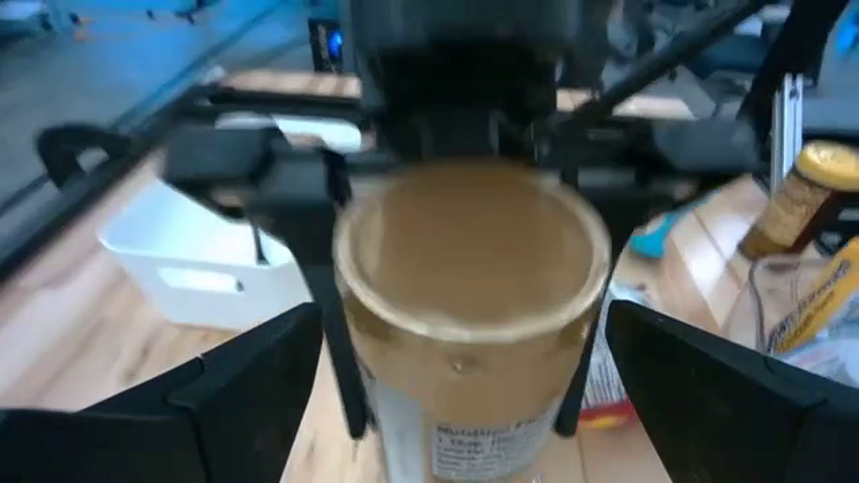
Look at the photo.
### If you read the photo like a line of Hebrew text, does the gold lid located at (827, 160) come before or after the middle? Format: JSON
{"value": "before"}

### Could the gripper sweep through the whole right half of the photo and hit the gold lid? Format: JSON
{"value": "yes"}

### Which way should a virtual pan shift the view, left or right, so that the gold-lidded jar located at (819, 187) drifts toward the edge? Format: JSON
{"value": "left"}

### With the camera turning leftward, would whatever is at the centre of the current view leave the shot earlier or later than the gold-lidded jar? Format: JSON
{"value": "later"}

